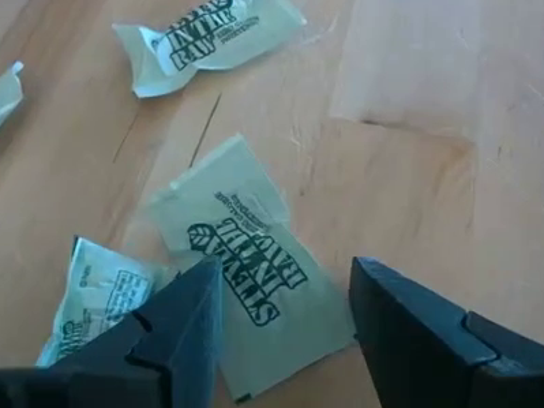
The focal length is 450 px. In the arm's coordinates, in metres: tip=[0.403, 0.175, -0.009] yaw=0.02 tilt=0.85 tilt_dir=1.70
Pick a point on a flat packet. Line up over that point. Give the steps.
Flat packet: pixel (229, 228)
Where the gripper would land: (297, 280)
Offset right in the picture ≈ -0.017 m
Offset up in the picture ≈ 0.013 m
Picture right, in the arm's axes = (cos(yaw), sin(yaw)) = (cos(0.02), sin(0.02)) = (1.000, 0.020)
Picture up, in the arm's axes = (-sin(yaw), cos(yaw)) = (-0.020, 1.000)
Move = offset right · picture right + offset up · picture up = -0.017 · (1.000, 0.020) + 0.013 · (-0.020, 1.000) = (-0.017, 0.013) m
Target = tip + move = (0.403, 0.175) + (-0.017, 0.013) = (0.386, 0.188) m
Length of the move = √((-0.017)² + 0.013²) = 0.021 m
Lined up already (within 0.02 m)? 0.021 ≥ 0.02, so no
